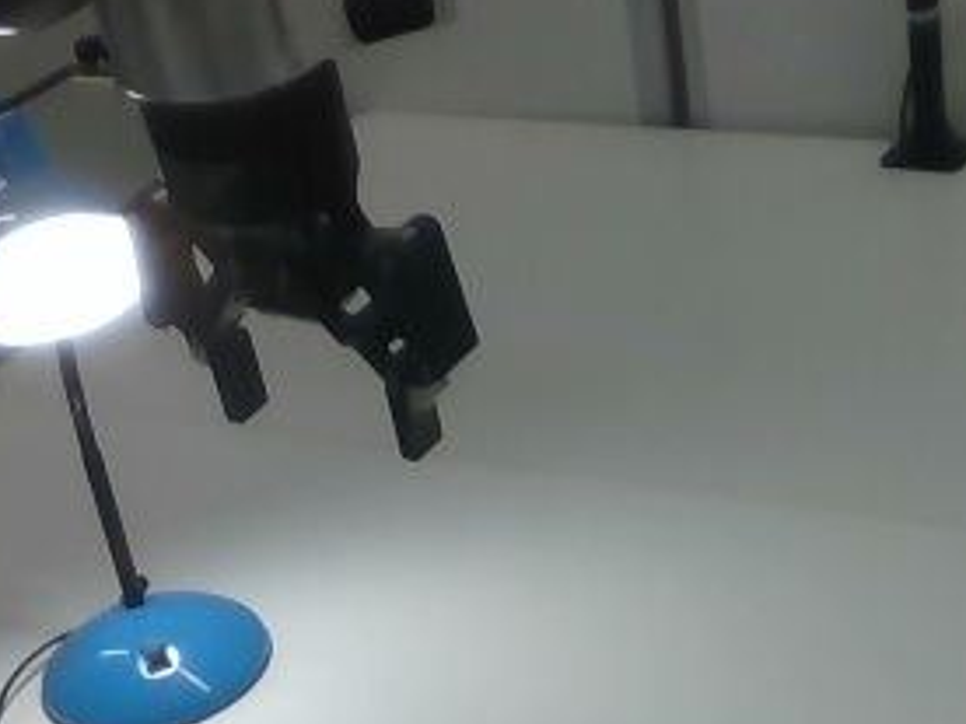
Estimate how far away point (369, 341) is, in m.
0.83
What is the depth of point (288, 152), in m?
0.78
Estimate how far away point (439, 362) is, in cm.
82.1
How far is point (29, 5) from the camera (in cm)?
66.6
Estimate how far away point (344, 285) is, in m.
0.82
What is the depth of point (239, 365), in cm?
90.0
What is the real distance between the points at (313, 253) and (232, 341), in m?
0.09
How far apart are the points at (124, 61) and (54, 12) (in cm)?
8.1
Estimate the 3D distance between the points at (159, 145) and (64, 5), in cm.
11.1
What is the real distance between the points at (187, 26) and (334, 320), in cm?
13.2
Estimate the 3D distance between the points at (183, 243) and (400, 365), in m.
0.11
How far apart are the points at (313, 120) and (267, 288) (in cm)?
8.4
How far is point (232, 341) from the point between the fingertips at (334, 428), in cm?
5.6
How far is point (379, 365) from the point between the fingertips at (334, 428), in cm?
6.6
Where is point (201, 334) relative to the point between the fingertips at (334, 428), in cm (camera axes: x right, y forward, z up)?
-5.3, -1.4, 3.8
